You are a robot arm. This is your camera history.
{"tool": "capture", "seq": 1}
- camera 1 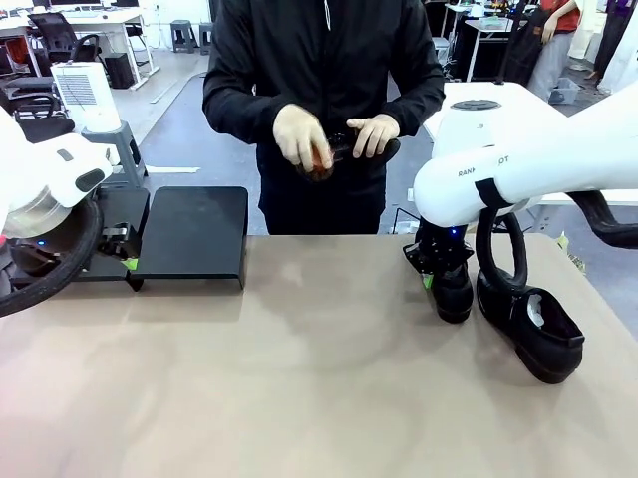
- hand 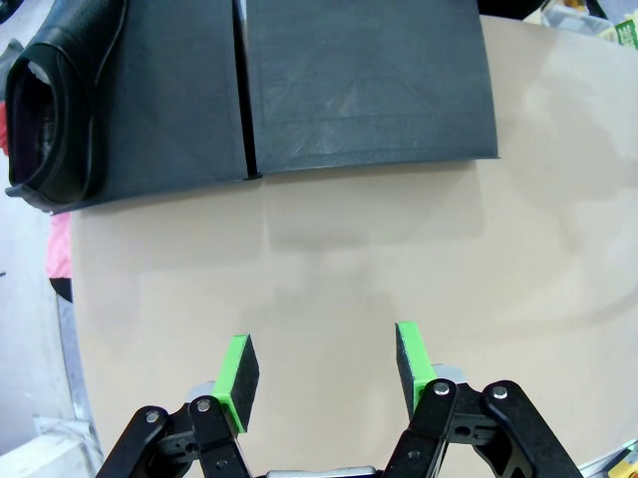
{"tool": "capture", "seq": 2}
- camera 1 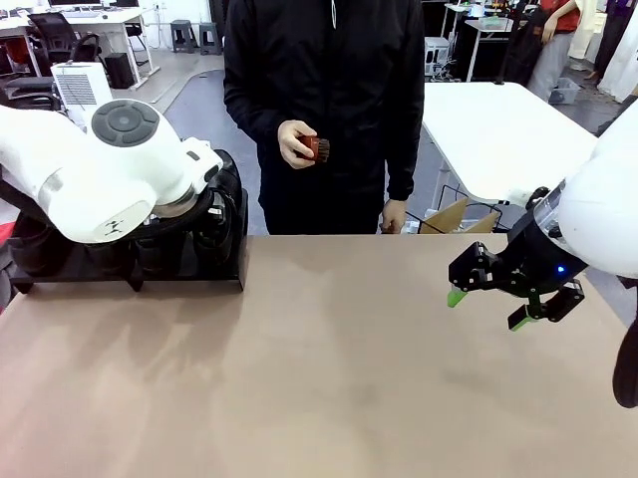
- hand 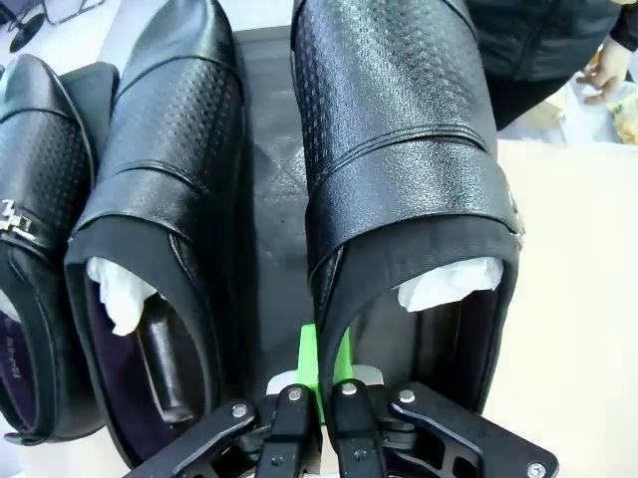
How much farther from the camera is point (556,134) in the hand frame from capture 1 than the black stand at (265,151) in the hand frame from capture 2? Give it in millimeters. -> 147 millimeters
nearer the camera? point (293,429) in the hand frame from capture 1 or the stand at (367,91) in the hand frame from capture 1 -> the stand at (367,91) in the hand frame from capture 1
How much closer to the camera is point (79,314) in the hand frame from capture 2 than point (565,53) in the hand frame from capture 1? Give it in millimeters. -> 228 millimeters
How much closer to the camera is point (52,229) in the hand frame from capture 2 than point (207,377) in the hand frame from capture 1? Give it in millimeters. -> 186 millimeters
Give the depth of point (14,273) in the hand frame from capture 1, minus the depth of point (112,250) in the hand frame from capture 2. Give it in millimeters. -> 1155 millimeters
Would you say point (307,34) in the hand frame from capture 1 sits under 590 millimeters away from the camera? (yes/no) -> yes
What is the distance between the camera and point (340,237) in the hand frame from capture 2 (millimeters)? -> 94 millimeters
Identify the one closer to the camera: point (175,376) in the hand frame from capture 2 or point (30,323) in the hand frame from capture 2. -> point (30,323) in the hand frame from capture 2
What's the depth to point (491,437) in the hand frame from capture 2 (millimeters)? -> 74 millimeters
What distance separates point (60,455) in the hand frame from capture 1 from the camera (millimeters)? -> 1024 millimeters
